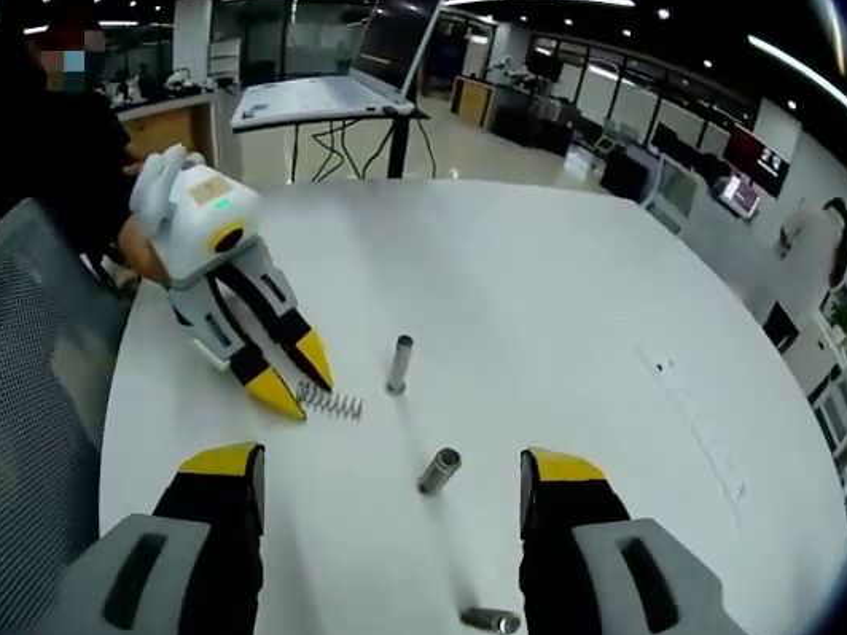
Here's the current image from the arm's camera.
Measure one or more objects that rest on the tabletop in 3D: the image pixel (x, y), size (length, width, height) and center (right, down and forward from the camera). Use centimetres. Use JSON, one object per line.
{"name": "metal cylinder", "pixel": [446, 462], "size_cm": [1.4, 1.4, 5.3], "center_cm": [1.0, 10.2, 19.9]}
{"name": "metal cylinder", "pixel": [395, 384], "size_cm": [1.3, 1.0, 5.8], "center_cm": [-1.9, 3.9, 25.1]}

